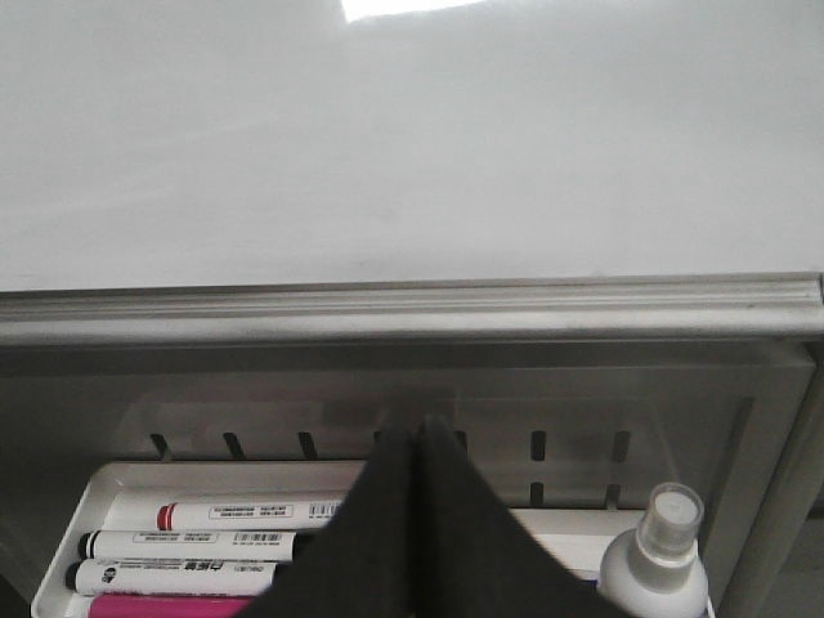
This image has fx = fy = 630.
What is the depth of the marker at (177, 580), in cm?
28.8
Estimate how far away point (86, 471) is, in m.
0.367
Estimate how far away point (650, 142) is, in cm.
21.7
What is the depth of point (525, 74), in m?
0.221
